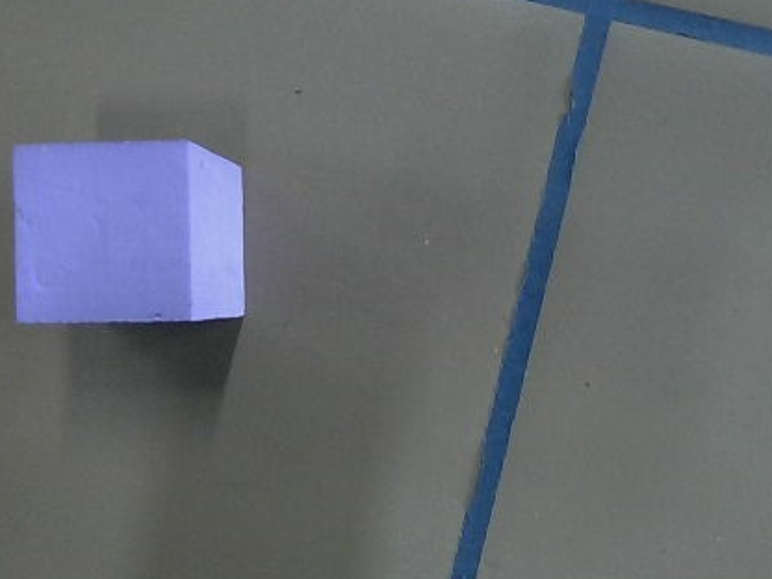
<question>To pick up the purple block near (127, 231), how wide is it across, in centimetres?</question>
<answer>Something like 8.2cm.</answer>
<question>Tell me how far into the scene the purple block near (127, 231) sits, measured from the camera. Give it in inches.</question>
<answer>Looks like 11.1in.</answer>
